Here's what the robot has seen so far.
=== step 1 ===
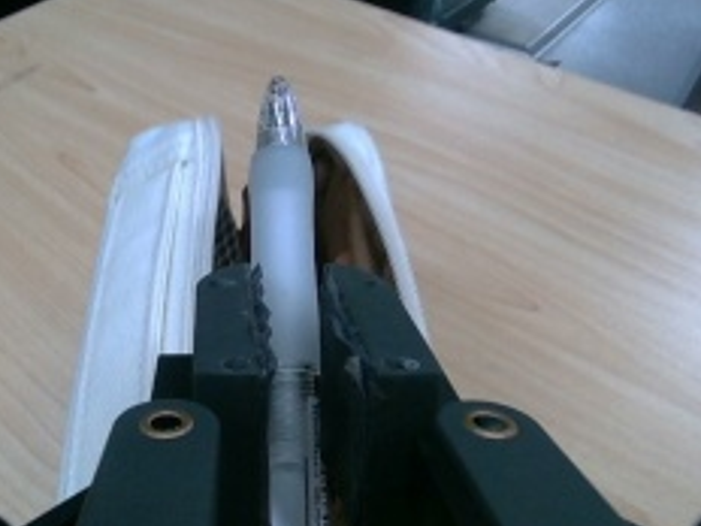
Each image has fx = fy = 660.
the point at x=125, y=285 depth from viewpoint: 139 mm
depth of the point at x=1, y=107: 360 mm
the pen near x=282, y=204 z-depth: 117 mm
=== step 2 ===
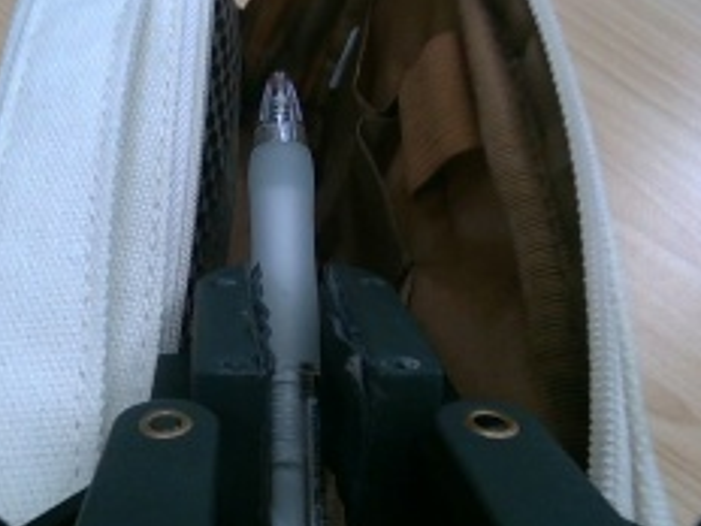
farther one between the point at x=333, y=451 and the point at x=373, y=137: the point at x=373, y=137
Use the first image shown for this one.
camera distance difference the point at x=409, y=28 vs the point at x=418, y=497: 371 mm
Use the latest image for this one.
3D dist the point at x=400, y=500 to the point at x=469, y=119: 62 mm
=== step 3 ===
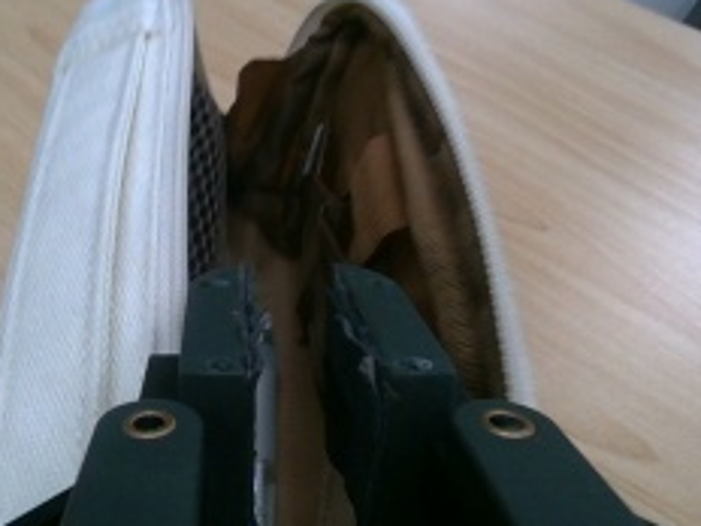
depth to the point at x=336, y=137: 189 mm
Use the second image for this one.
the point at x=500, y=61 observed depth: 110 mm
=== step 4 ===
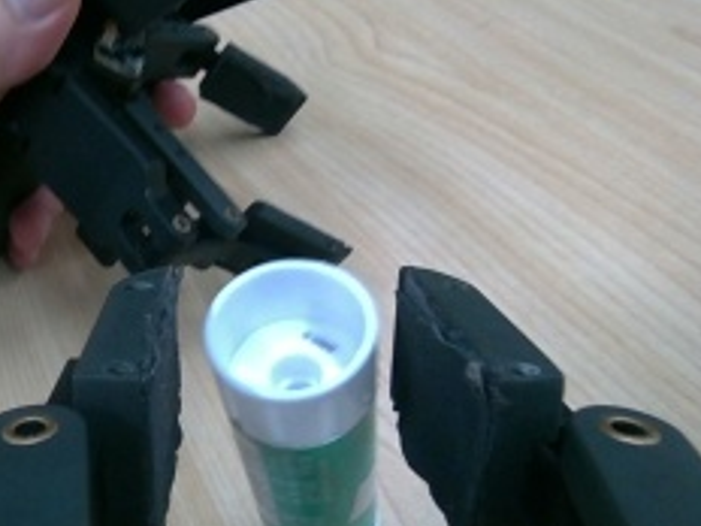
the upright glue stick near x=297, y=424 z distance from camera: 92 mm
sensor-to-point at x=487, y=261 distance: 230 mm
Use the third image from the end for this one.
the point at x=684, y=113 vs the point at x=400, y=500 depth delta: 196 mm
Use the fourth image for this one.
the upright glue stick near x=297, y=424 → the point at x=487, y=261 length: 149 mm
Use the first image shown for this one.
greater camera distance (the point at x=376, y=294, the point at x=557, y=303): the point at x=557, y=303
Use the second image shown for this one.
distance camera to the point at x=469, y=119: 111 mm
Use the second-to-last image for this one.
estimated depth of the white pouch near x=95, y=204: 111 mm
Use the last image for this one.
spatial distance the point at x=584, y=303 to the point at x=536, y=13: 181 mm
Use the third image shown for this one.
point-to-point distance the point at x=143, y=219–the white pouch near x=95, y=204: 21 mm
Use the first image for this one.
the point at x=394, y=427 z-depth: 77 mm
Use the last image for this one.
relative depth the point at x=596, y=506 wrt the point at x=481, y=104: -223 mm
